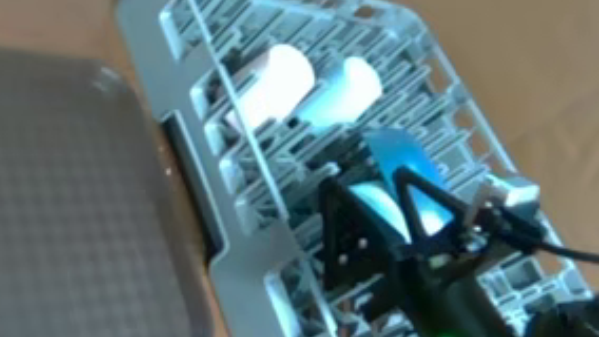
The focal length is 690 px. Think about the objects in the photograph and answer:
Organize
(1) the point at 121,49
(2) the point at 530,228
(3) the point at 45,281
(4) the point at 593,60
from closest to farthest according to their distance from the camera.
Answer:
(2) the point at 530,228 < (3) the point at 45,281 < (1) the point at 121,49 < (4) the point at 593,60

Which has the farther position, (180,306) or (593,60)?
(593,60)

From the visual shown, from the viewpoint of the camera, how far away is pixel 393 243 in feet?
1.543

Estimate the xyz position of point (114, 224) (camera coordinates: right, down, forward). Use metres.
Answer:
(-0.156, 0.047, 0.570)

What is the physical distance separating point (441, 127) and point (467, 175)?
7.7 centimetres

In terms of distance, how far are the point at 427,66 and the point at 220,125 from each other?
488 mm

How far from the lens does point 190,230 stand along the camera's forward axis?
621 mm

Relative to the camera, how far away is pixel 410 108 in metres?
0.980

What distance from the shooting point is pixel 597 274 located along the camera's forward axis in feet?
3.237

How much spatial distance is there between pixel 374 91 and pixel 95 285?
39.0 centimetres

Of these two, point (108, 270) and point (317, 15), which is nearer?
point (108, 270)

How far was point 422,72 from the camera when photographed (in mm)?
1004

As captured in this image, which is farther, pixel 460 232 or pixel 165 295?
pixel 165 295

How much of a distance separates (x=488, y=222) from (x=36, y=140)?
357 mm

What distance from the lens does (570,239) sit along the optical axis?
1.005 metres

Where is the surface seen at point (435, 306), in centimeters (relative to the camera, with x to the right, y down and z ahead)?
(8.8, 9.1, 48.3)

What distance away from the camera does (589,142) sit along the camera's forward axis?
0.988 meters

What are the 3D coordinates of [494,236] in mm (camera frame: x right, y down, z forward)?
(123, 43, 467)

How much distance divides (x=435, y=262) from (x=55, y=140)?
0.323m

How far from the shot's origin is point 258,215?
1.938 feet

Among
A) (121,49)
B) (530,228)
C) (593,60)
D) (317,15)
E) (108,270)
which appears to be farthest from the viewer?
(593,60)

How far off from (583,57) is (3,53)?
0.773 metres

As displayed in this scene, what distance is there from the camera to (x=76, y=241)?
53.4 cm
